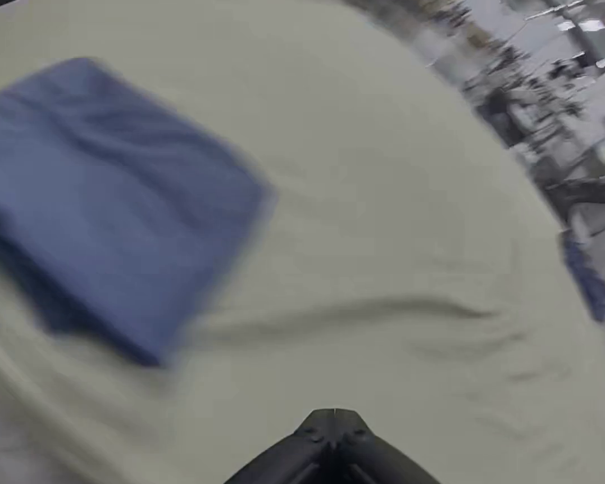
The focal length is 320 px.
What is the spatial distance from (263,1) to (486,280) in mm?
614

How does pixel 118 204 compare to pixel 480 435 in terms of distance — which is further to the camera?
pixel 480 435

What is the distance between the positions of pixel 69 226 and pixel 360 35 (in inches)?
29.25

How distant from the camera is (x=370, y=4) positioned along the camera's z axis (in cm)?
368.7

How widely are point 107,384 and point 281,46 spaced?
458 millimetres

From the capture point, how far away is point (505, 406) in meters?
0.27

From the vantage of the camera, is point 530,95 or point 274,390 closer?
point 274,390

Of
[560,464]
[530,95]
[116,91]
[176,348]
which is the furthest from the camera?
[530,95]

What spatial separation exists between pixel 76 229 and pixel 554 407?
0.59m

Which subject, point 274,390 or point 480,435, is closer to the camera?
point 274,390

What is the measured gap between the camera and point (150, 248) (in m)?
0.17

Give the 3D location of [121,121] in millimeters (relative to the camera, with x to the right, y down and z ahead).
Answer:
(-135, -91, 206)

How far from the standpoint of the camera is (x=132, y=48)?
0.27 metres

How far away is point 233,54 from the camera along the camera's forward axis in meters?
0.34

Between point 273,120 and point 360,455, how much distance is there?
0.30 meters

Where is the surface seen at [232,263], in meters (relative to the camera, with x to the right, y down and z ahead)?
(-0.045, 0.014, 0.205)

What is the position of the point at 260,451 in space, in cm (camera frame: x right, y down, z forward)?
(-2.7, 11.7, 15.3)

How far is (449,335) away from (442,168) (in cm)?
29.4

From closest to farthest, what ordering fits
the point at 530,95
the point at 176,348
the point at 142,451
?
1. the point at 142,451
2. the point at 176,348
3. the point at 530,95

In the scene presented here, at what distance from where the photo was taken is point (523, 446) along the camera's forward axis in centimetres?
25.5

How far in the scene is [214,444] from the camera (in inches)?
5.67

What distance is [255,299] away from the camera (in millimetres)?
198

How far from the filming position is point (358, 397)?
20.0 centimetres
